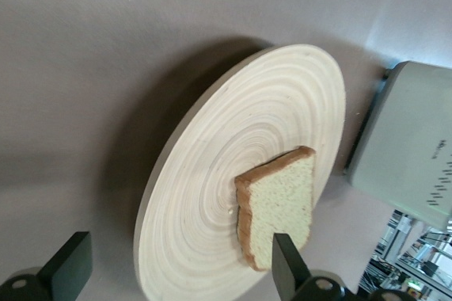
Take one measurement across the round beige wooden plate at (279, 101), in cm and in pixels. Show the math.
Physical size ≈ 27.1 cm
Edge pixels: (148, 299), (326, 54)
Apparent size = sqrt((326 - 148)^2 + (299 - 54)^2) = 303 px
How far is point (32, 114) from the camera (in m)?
0.182
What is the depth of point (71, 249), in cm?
13.1
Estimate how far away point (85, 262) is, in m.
0.145
